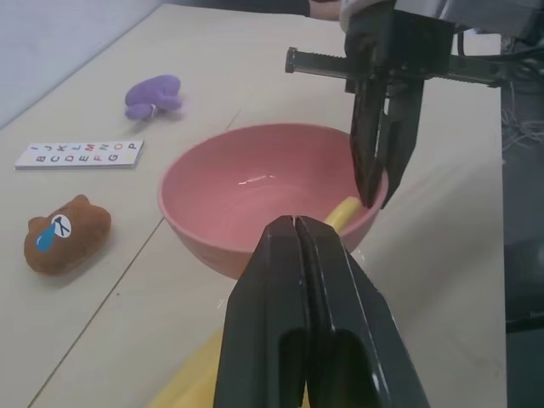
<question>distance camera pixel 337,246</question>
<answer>Estimated at 7.2 cm.</answer>
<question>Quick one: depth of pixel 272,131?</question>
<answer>About 24.4 cm.</answer>
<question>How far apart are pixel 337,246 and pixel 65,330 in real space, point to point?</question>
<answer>Close to 34.5 cm.</answer>
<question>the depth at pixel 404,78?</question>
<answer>Estimated at 17.5 cm.</answer>
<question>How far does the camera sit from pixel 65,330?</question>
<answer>Depth: 31.9 cm.</answer>
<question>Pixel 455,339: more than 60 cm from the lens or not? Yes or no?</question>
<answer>No.</answer>
